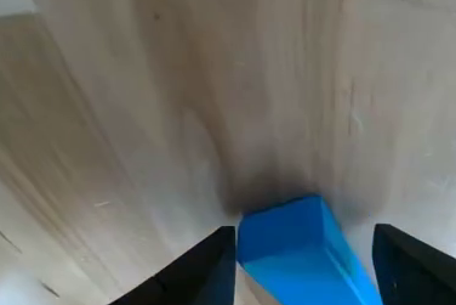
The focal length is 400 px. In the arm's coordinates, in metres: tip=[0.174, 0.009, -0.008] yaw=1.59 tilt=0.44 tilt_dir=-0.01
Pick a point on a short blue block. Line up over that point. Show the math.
Short blue block: at (300, 263)
Where the gripper would land: (310, 240)
Offset right in the image ≈ -0.003 m
Offset up in the image ≈ 0.004 m
Image right, in the arm's axes = (cos(yaw), sin(yaw)) = (cos(1.59), sin(1.59)) = (-0.019, 1.000)
Image up, in the arm's axes = (-sin(yaw), cos(yaw)) = (-1.000, -0.019)
Move = offset right × image right + offset up × image up = -0.003 × (-0.019, 1.000) + 0.004 × (-1.000, -0.019) = (-0.004, -0.003) m
Goal = tip + move = (0.174, 0.009) + (-0.004, -0.003) = (0.170, 0.006) m
Length of the move = √((-0.004)² + (-0.003)²) = 0.005 m
Already lined up (within 0.02 m)? 0.005 < 0.02, so yes
